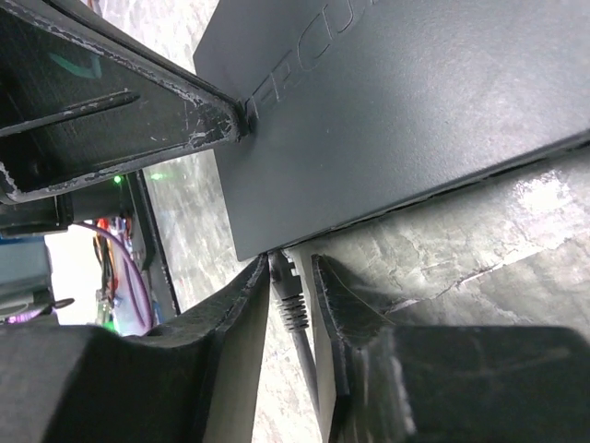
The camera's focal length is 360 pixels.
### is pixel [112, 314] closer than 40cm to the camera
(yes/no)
no

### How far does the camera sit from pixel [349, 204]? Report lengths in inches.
3.7in

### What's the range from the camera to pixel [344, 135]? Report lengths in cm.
9.3cm

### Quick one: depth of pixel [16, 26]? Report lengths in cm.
11.1cm

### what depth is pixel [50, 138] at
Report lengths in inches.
5.0in

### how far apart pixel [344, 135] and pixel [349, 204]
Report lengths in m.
0.018m

